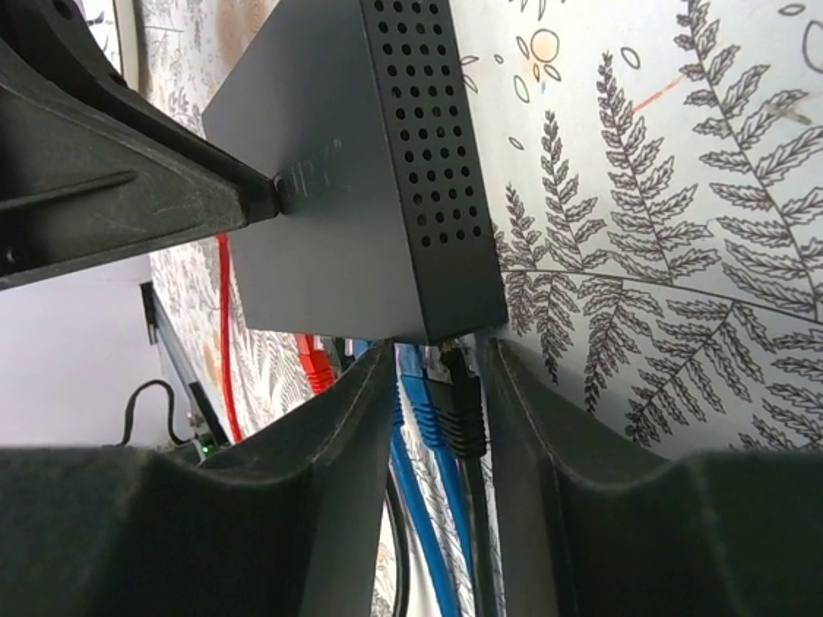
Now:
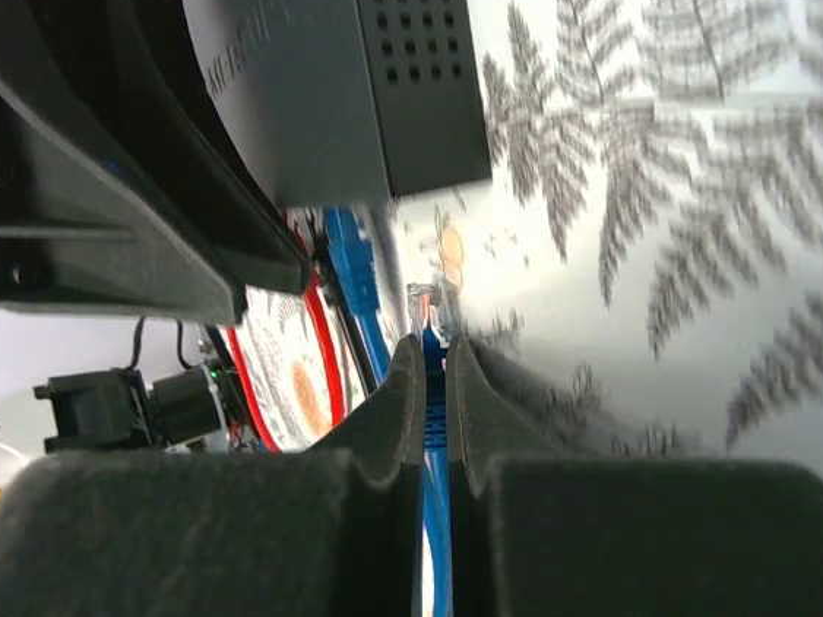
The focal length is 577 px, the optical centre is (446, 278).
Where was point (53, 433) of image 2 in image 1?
hidden
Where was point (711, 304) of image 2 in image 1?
[672, 430]
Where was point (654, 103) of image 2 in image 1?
[623, 280]
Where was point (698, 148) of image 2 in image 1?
[657, 319]
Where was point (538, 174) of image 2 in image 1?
[532, 314]
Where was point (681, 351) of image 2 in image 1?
hidden
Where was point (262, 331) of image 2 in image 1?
[259, 407]
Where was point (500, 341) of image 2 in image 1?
hidden
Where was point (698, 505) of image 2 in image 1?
on the gripper
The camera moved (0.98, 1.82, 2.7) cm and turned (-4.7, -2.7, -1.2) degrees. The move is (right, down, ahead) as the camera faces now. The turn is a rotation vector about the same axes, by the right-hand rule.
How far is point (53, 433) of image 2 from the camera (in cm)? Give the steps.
In image 1: hidden, so can't triangulate
Depth ≈ 42.5 cm
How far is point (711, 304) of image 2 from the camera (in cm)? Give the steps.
In image 1: (672, 430)
Lens distortion: small
Without the rotation = (672, 430) rotated by (4.7, 2.7, 1.2) degrees = (697, 388)
Parallax in y = 388 − 304 = 84 px
Pixels from centre = 388 − 278 = 110 px
Depth = (focal length × move down − pixels from centre × move ahead) ÷ parallax = (577 × 1.82 − 110 × 2.7) ÷ 84 = (1050.14 − 297) ÷ 84 = 753.14 ÷ 84 = 9.0 cm
